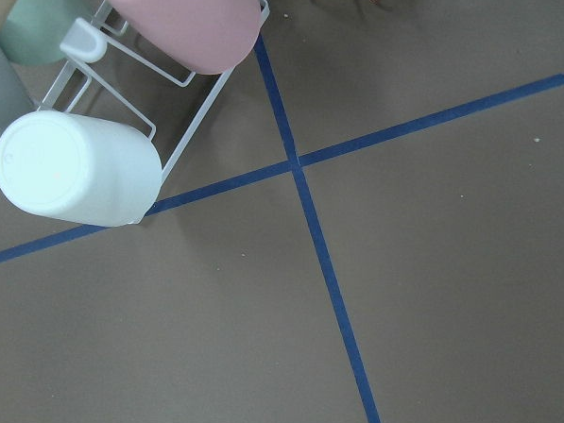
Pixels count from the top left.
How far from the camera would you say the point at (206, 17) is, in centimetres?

27.1 centimetres

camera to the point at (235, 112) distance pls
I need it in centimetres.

38.8 centimetres

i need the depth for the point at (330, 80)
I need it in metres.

0.381 metres

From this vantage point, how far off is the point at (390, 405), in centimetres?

37.1 centimetres

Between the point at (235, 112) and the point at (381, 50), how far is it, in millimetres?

135 millimetres

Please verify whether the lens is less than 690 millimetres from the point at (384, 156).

yes

